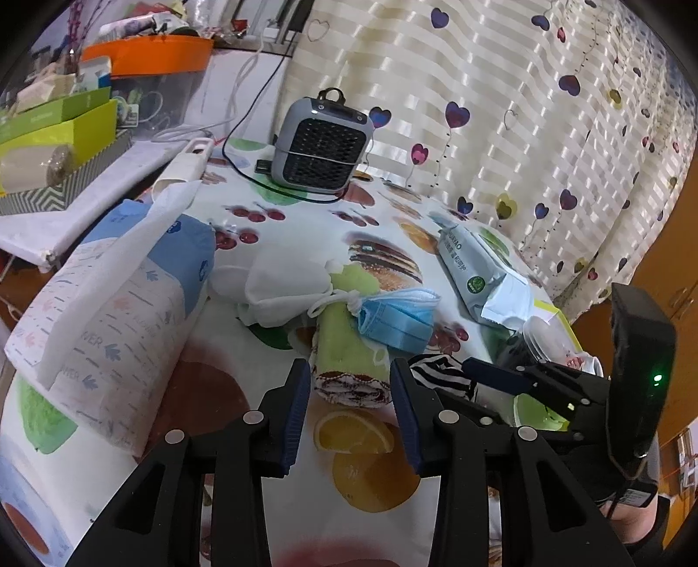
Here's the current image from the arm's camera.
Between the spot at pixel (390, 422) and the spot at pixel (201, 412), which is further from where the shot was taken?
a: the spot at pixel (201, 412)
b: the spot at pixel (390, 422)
b
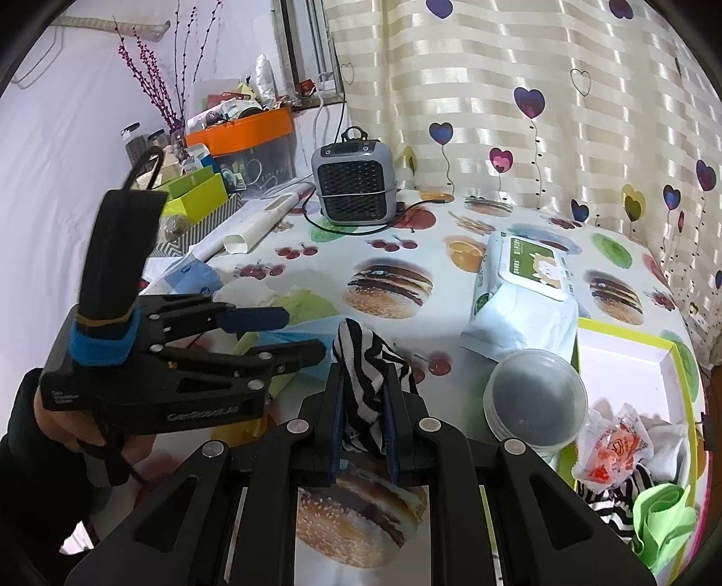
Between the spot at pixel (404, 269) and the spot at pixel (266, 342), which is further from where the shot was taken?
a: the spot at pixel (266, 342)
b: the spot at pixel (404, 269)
b
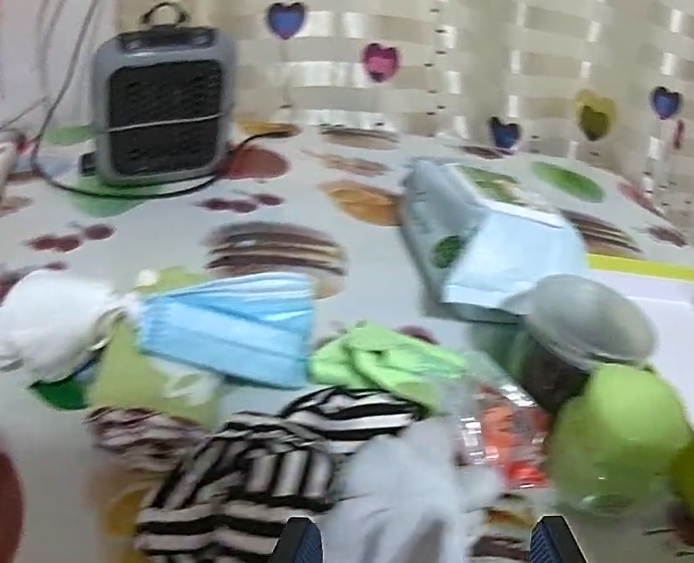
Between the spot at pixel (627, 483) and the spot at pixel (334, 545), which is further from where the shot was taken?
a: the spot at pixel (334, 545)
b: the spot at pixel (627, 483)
b
